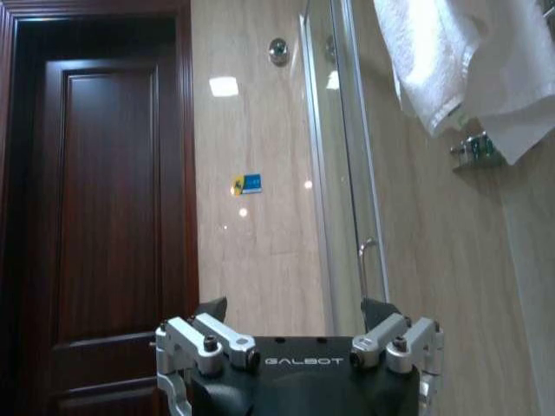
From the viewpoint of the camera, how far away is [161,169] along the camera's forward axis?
1265mm

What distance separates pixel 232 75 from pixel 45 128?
860mm

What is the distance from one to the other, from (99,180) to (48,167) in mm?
222

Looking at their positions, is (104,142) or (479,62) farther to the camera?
(104,142)

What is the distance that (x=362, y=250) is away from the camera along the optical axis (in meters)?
0.76

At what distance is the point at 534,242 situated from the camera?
1106mm

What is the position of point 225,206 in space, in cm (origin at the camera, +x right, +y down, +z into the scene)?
(-23.5, -0.9, 117.3)

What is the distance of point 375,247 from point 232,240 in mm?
607

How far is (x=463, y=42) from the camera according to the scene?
47.3 centimetres

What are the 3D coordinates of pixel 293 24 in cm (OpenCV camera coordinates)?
(5.1, -65.6, 133.5)

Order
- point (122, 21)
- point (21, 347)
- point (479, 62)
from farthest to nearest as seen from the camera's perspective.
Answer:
point (122, 21) > point (21, 347) > point (479, 62)

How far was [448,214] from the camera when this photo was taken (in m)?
1.22

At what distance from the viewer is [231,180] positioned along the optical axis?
3.910ft

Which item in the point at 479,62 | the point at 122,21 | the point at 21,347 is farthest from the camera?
the point at 122,21

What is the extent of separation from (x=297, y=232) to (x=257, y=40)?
0.70m

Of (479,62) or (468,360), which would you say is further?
(468,360)

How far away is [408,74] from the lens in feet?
1.75

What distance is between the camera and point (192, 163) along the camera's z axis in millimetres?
1173

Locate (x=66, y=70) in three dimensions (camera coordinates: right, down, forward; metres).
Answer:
(-1.014, -0.486, 1.309)

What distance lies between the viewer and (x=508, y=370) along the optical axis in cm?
114.1

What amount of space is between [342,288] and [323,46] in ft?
2.56

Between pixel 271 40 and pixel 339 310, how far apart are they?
952 millimetres

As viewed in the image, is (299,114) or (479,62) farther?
(299,114)
